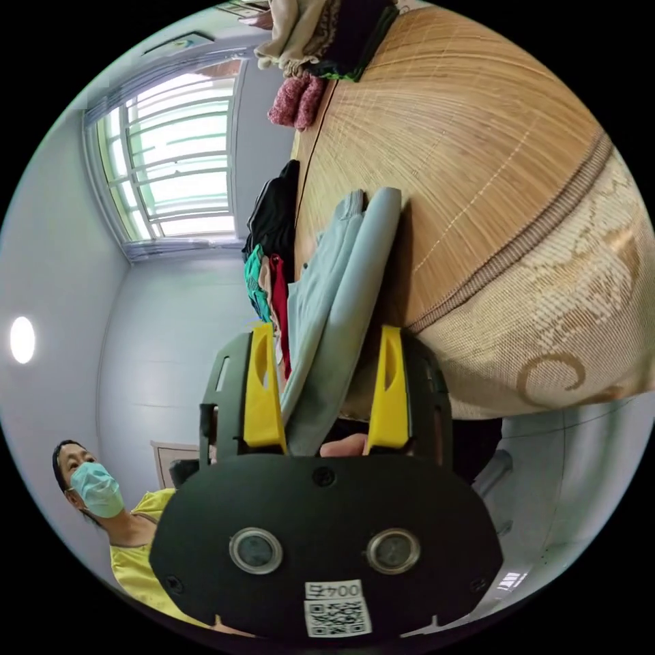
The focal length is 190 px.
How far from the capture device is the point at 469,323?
5.22 inches

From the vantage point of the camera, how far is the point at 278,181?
1.03 meters

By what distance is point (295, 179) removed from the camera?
1.06 metres

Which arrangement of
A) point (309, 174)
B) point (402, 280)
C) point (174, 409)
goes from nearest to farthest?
point (402, 280) < point (309, 174) < point (174, 409)

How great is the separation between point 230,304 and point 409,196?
356.9 cm

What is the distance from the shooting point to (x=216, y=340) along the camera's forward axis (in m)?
2.91

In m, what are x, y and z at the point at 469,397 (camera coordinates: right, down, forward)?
(0.136, 0.062, 0.151)

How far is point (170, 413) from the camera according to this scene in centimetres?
229.9

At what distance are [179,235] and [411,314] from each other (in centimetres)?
468.2

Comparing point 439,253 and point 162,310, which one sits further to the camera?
point 162,310

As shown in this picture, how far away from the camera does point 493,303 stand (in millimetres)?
108

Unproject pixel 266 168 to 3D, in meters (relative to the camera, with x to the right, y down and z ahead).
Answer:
(-0.945, -2.469, 2.123)

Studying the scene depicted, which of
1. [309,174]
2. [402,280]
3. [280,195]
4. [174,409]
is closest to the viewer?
[402,280]

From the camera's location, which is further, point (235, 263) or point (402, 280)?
point (235, 263)

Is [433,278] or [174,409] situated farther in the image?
[174,409]

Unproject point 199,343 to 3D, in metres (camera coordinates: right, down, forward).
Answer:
(-2.216, 0.171, 2.802)

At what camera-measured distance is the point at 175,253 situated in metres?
3.06

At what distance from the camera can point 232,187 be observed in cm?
229.0

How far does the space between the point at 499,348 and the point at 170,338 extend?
386.0 centimetres

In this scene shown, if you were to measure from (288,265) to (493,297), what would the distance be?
120.3 centimetres

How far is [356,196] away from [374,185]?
1.52 inches

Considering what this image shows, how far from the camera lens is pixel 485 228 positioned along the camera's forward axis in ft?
0.34

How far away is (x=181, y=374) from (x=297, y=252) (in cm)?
295.3
